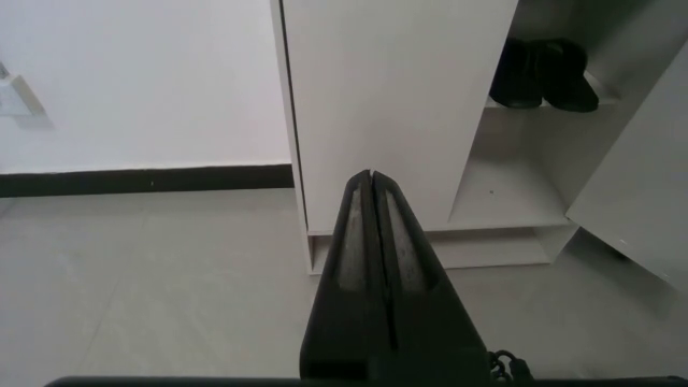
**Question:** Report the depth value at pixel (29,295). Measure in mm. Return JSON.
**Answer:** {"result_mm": 654}

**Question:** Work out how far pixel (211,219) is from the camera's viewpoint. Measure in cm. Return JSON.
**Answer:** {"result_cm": 76.8}

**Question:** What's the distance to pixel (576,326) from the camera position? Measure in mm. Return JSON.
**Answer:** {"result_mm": 613}

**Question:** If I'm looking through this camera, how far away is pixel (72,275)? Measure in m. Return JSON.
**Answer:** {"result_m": 0.681}

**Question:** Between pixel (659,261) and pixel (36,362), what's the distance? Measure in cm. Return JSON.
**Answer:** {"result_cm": 97.7}

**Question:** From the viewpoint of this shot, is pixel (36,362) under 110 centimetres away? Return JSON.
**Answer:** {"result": true}

